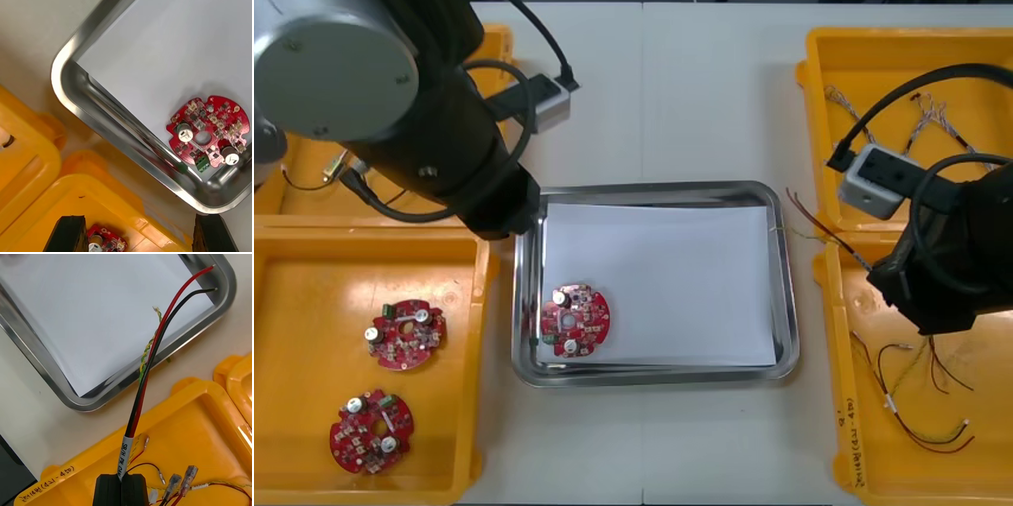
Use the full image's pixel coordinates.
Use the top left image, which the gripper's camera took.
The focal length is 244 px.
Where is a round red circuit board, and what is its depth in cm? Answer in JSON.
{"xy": [209, 130], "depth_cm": 27.5}
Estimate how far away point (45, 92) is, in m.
0.254
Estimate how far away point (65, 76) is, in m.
0.226
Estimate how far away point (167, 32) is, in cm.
25.0
